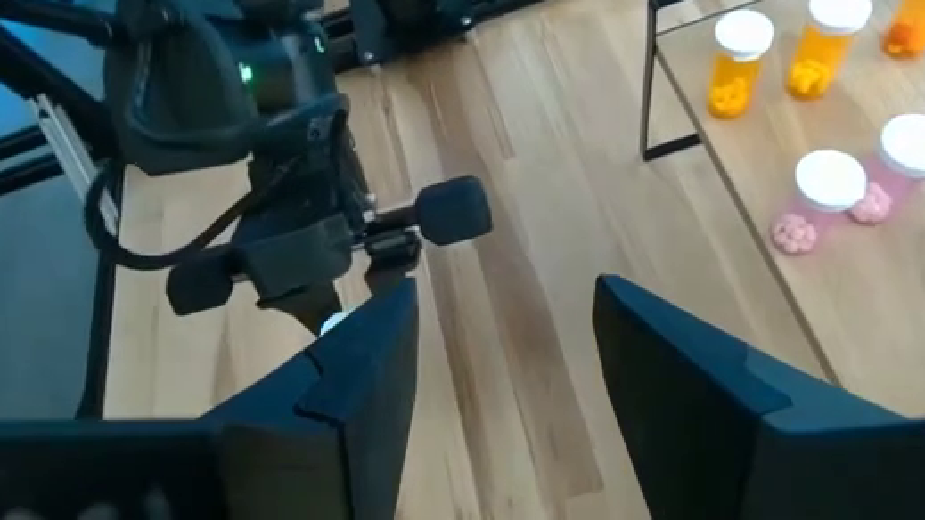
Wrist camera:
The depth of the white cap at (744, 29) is twenty-eight centimetres.
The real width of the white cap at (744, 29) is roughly three centimetres.
